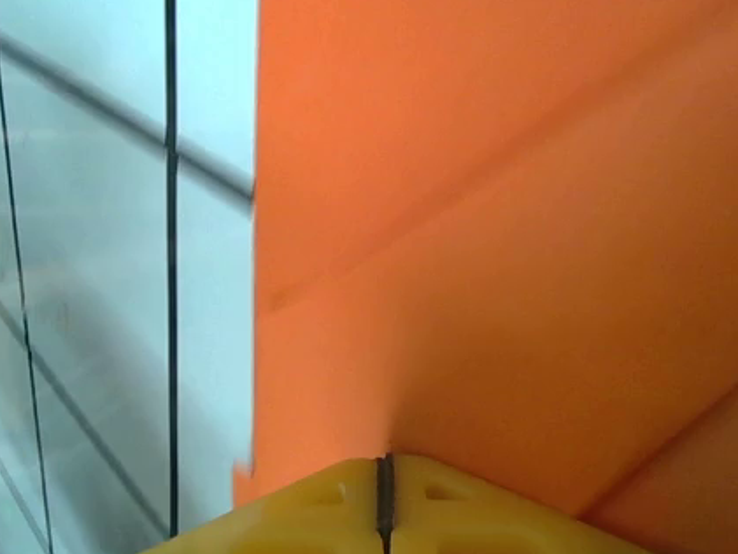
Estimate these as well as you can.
Need depth of the spot at <488, 474> from the camera. Measure in centimeters. Answer in a sentence.

In this image, the depth of the spot at <488, 474> is roughly 8.4 cm.

How far does the spot at <376, 253> sit from the spot at <665, 384>? Measure in centimeters. Answer in a sentence.

The estimated distance from the spot at <376, 253> to the spot at <665, 384> is 3.9 cm.

Depth estimate for the spot at <412, 53>, please. Measure in centimeters. Answer in a sentence.

The spot at <412, 53> lies at roughly 7.6 cm from the camera.

The spot at <230, 227> and the spot at <86, 223>: which one is nearer to the camera? Answer in a sentence.

Of the spot at <230, 227> and the spot at <86, 223>, the shallower in depth is the spot at <230, 227>.

What distance separates the spot at <86, 223> from the spot at <230, 227>? Measure in centimeters. Answer in a sentence.

Between the spot at <86, 223> and the spot at <230, 227>, the distance is 6.6 cm.

Which has the larger depth value, the spot at <665, 384> or the spot at <376, 253>? Answer in a sentence.

Depth comparison of the spot at <665, 384> and the spot at <376, 253>: the farther is the spot at <376, 253>.

Roughly how far is the spot at <412, 53> from the spot at <488, 474> in the actual scene? Measure in centimeters. Answer in a sentence.

A straight line from the spot at <412, 53> to the spot at <488, 474> would be 5.0 cm long.

The spot at <360, 37> — depth? Measure in centimeters. Answer in a sentence.

The depth at the spot at <360, 37> is 8.2 cm.

